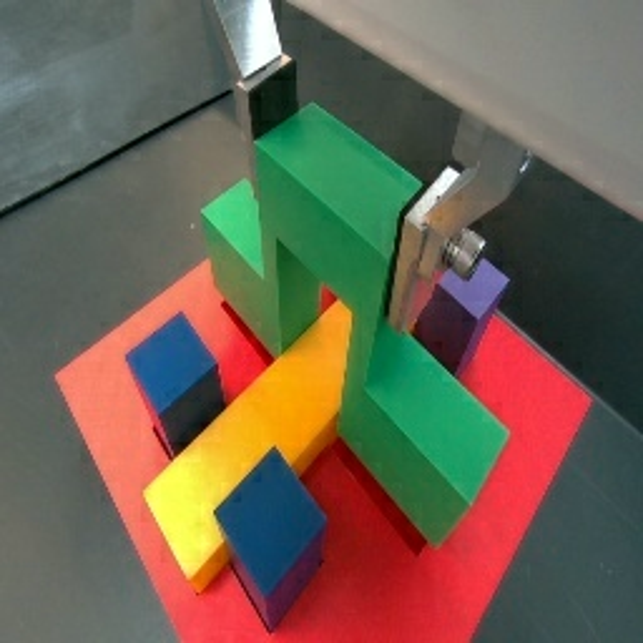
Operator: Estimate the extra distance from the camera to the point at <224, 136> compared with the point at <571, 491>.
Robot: About 17.9 cm
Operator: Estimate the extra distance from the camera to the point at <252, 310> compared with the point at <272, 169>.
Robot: About 7.1 cm
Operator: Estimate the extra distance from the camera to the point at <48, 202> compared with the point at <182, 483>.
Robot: About 20.7 cm
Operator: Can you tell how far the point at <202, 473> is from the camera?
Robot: About 17.9 cm
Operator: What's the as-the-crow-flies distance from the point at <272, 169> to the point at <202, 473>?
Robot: About 10.8 cm
